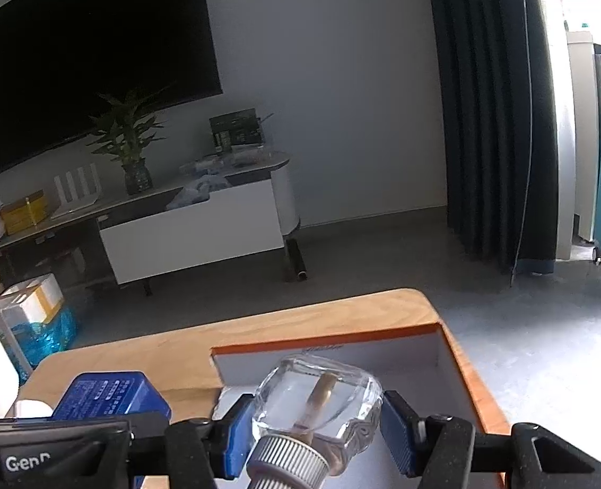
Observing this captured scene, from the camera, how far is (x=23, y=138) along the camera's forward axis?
4.573 feet

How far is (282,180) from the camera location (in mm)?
1363

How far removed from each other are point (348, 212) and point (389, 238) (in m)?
0.21

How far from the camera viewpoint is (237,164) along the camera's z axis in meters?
1.41

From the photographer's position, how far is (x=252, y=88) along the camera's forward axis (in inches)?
59.31

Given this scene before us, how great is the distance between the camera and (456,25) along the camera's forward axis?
3.973 ft

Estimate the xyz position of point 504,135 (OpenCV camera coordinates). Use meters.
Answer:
(0.625, -0.364, 1.102)

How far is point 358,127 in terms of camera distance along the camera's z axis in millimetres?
1585

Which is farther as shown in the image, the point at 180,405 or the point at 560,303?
the point at 560,303

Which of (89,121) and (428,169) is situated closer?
(89,121)

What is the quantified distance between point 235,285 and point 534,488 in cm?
147.8

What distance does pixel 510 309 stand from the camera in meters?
1.06

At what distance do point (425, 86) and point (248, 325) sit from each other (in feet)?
4.58

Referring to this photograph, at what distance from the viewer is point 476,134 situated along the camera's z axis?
125.6 cm

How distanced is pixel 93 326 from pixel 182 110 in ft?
3.05

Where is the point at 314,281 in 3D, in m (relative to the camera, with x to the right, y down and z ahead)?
(0.051, 0.131, 1.429)

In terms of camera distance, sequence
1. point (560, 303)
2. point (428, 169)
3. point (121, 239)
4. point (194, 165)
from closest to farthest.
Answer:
point (560, 303) < point (121, 239) < point (194, 165) < point (428, 169)

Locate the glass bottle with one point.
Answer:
(320, 403)
